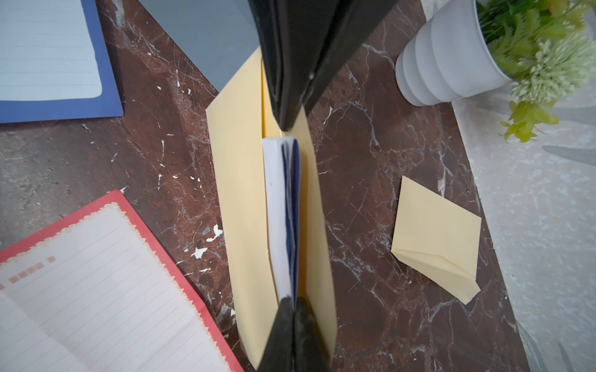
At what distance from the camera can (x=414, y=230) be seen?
1.057 ft

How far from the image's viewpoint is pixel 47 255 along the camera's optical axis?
0.16 metres

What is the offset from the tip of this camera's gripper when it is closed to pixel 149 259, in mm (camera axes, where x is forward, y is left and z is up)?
(87, 125, -8)

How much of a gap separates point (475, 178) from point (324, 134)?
358 millimetres

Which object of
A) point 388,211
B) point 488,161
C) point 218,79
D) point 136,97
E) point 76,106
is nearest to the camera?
point 76,106

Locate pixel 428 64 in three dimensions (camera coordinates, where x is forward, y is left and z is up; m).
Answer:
(0.278, -0.183, 0.153)

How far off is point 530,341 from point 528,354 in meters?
0.03

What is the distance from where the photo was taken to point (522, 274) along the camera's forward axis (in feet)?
1.39

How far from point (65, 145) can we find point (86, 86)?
47 millimetres

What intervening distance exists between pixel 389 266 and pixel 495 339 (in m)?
0.31

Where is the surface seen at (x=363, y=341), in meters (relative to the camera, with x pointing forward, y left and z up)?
(0.271, -0.094, -0.187)

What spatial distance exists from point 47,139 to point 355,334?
1.180 ft

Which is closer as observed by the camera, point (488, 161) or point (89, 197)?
point (89, 197)

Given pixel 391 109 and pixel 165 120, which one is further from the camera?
pixel 391 109

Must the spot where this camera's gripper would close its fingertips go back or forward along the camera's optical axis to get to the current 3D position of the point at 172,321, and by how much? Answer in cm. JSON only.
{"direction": "forward", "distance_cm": 9.0}

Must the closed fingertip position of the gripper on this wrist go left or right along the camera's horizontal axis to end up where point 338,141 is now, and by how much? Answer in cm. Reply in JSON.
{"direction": "right", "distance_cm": 6.2}

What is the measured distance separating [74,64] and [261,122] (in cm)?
17.7

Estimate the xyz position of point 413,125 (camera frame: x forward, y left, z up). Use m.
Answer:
(0.344, -0.201, 0.095)

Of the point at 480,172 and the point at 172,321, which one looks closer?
the point at 172,321

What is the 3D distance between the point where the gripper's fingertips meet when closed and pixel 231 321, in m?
0.15

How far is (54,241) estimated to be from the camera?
159 mm

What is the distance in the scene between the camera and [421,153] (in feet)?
1.14

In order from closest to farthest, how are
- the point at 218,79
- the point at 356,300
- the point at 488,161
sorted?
the point at 218,79
the point at 356,300
the point at 488,161

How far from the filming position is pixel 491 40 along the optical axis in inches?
10.00

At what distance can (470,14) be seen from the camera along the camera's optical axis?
22.6 centimetres

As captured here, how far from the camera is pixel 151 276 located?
18.2 cm

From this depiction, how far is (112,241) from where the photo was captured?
173mm
